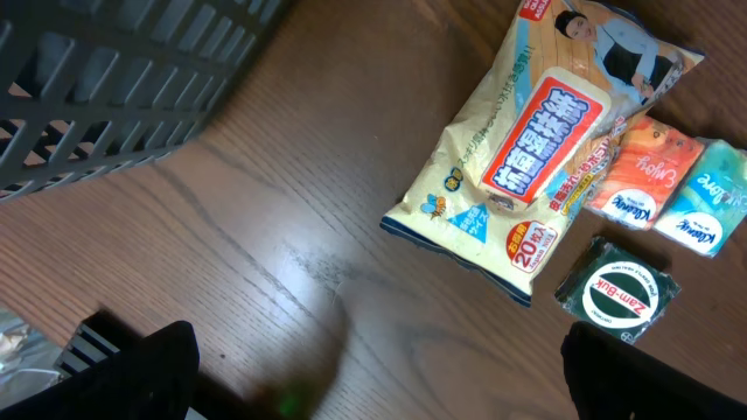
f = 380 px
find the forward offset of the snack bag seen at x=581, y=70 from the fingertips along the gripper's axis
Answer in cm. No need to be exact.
18
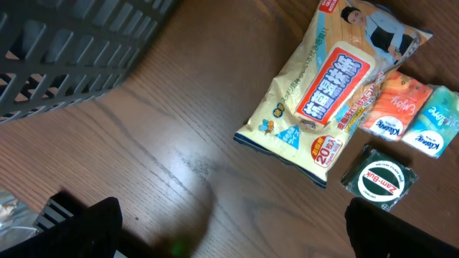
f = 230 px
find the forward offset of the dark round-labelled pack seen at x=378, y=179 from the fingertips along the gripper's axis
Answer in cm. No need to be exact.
16
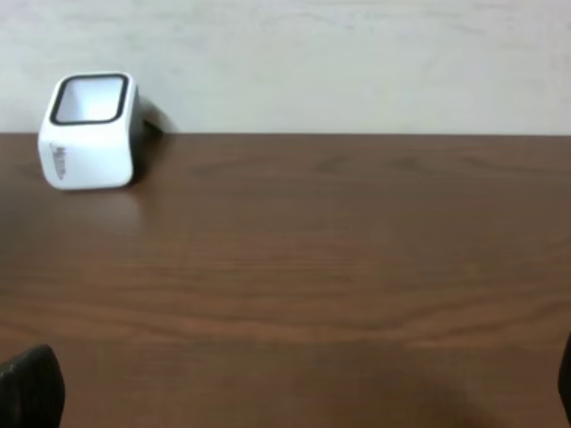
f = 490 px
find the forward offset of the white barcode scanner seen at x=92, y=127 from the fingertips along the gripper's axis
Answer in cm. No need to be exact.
39
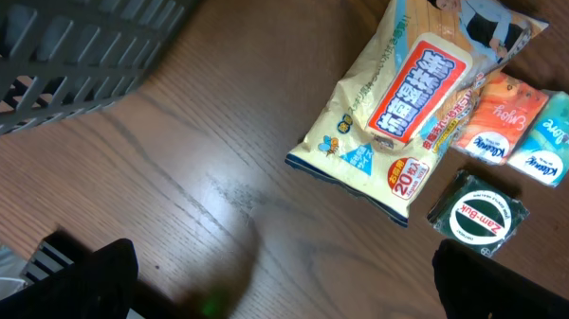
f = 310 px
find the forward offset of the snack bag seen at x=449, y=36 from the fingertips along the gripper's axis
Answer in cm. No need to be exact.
18
